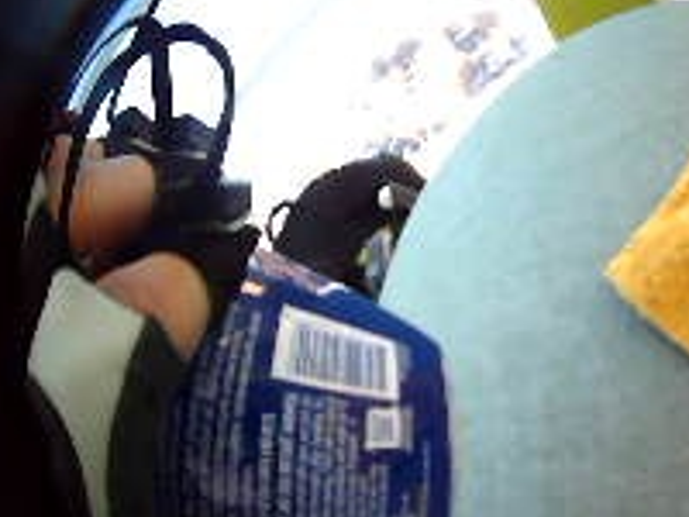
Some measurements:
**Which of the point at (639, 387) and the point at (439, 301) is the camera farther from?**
It's the point at (439, 301).

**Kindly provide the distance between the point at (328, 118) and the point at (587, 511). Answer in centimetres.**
About 383.8 cm.

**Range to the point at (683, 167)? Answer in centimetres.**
7.3 cm or so.

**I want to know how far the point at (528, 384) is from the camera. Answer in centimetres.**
Close to 12.5 cm.

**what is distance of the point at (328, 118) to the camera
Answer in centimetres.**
It's 339.4 cm away.

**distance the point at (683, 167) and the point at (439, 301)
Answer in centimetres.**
Best guess: 22.0 cm.

